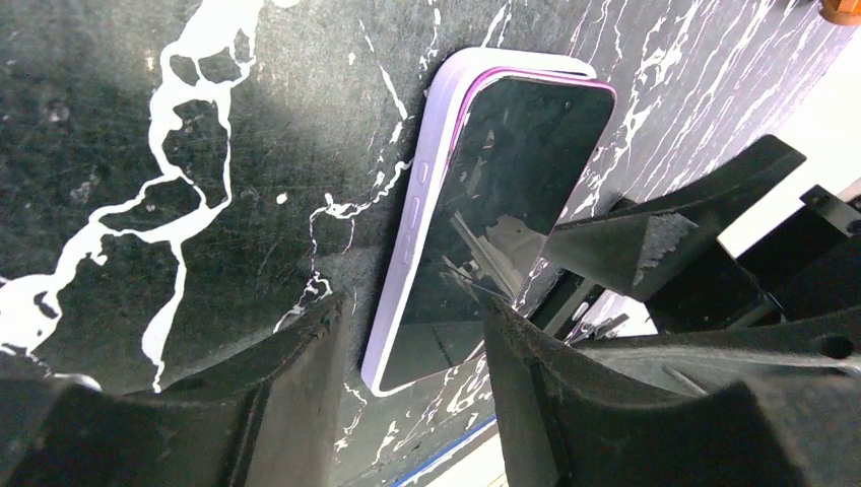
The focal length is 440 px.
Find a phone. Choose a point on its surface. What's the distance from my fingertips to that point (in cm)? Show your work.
Where the fingertips would meet: at (415, 300), depth ~ 14.9 cm
Phone: at (518, 109), depth ~ 13.2 cm
Forward = object depth - fingertip depth = 13.2 - 14.9 = -1.7 cm
Right of the fingertips ~ 3.1 cm
Down from the fingertips ~ -5.9 cm
Distance = sqrt(forward**2 + right**2 + down**2) = sqrt((-1.7)**2 + 3.1**2 + (-5.9)**2) = 6.9 cm
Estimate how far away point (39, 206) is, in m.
0.08
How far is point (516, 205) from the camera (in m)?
0.16
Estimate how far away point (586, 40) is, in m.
0.16
